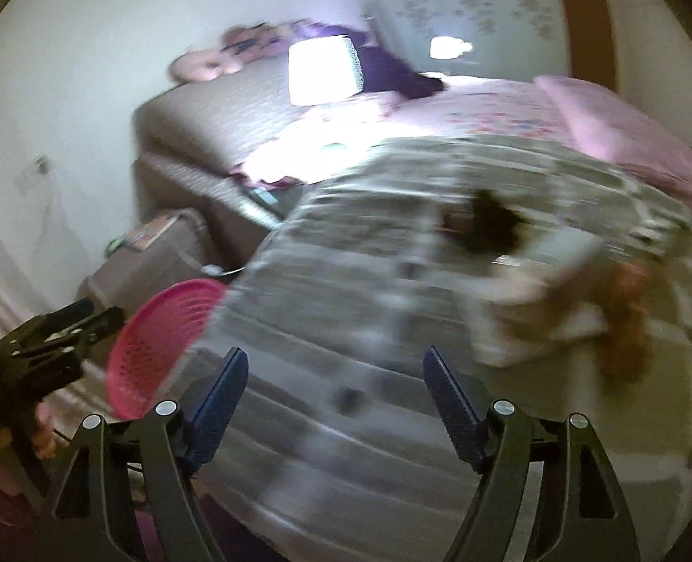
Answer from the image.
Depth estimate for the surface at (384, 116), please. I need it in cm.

98.1

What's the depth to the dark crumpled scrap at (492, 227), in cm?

17.5

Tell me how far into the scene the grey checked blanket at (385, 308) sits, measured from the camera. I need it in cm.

17.9

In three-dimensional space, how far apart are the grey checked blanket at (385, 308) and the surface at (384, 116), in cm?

104.6

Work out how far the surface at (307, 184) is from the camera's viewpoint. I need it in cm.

75.3

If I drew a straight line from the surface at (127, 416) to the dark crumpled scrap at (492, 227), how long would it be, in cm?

37.6

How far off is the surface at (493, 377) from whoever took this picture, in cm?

13.2

